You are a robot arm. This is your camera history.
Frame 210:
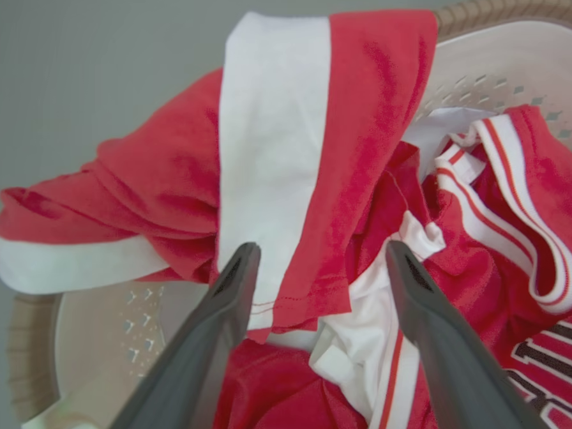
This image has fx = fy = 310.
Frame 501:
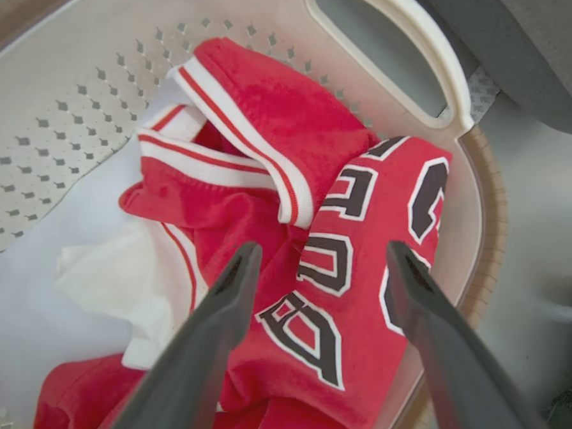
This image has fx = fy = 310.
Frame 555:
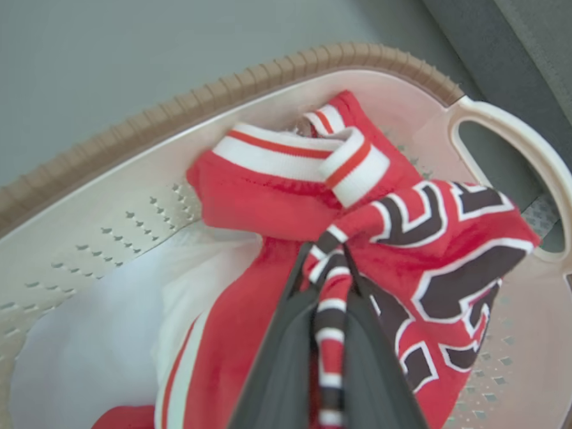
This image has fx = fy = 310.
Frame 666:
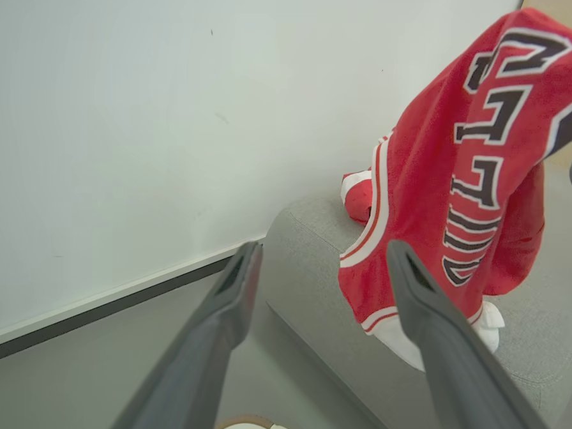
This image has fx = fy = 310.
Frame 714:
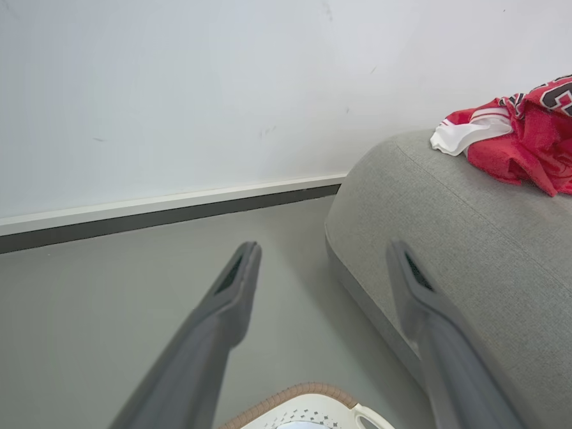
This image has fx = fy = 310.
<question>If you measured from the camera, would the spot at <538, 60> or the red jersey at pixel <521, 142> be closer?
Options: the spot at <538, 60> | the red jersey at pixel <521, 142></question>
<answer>the red jersey at pixel <521, 142></answer>
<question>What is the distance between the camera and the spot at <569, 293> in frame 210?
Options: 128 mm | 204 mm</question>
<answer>128 mm</answer>
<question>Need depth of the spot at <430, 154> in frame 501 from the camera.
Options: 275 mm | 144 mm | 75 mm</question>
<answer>144 mm</answer>
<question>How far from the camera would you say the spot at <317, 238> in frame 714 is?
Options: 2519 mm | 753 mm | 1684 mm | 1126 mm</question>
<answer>753 mm</answer>
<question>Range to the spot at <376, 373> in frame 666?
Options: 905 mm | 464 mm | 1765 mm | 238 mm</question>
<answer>464 mm</answer>
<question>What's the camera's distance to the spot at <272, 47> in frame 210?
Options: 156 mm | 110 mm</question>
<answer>110 mm</answer>
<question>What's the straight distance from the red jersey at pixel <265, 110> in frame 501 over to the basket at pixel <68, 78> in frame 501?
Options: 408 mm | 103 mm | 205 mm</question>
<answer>103 mm</answer>
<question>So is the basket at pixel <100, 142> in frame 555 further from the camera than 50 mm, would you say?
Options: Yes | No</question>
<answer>Yes</answer>
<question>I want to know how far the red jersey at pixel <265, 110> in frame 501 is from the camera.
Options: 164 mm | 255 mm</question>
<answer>164 mm</answer>
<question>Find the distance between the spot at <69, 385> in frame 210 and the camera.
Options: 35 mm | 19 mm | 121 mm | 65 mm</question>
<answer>121 mm</answer>
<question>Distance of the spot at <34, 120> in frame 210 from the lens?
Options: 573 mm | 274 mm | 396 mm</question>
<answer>274 mm</answer>
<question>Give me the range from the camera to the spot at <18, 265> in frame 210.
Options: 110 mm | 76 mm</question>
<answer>110 mm</answer>
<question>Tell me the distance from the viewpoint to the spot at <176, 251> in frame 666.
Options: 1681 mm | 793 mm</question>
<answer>793 mm</answer>
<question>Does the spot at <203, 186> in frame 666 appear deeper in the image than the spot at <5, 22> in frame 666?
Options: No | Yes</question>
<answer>Yes</answer>
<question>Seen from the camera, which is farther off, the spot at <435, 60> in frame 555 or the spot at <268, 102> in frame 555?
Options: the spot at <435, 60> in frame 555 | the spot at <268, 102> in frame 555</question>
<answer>the spot at <435, 60> in frame 555</answer>
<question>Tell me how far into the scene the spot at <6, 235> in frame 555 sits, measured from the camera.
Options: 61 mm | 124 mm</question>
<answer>124 mm</answer>
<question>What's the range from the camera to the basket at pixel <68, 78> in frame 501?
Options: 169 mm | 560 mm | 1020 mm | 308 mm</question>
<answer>169 mm</answer>
